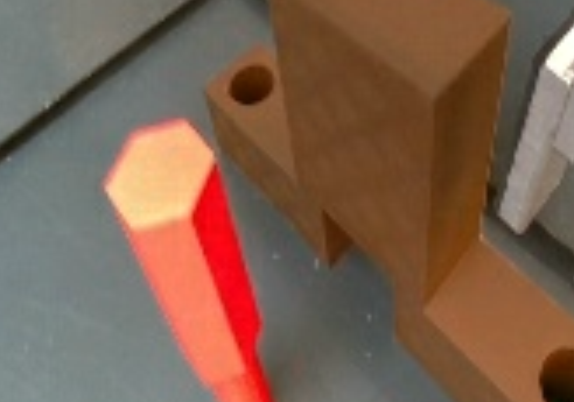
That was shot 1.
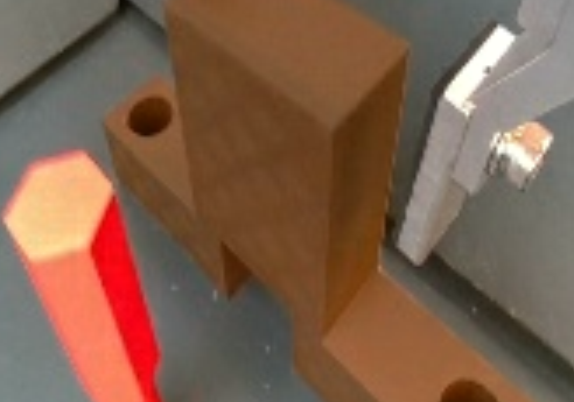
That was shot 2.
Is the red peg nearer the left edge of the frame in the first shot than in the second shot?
no

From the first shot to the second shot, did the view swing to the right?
yes

